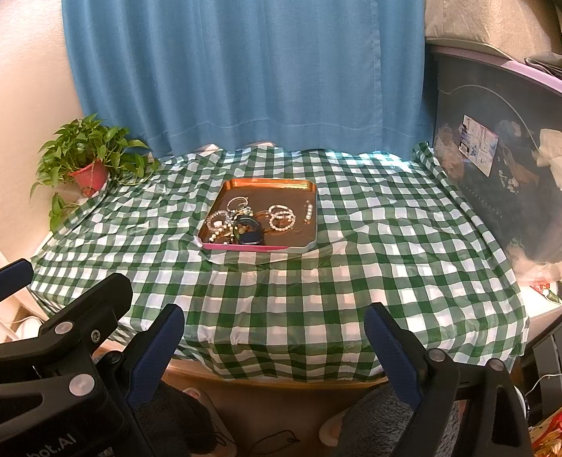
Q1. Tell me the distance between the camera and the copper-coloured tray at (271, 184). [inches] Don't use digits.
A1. twenty-six inches

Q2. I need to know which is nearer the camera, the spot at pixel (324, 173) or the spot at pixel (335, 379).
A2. the spot at pixel (335, 379)

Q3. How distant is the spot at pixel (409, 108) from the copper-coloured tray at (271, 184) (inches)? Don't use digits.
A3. nineteen inches

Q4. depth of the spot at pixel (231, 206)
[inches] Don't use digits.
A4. twenty-four inches

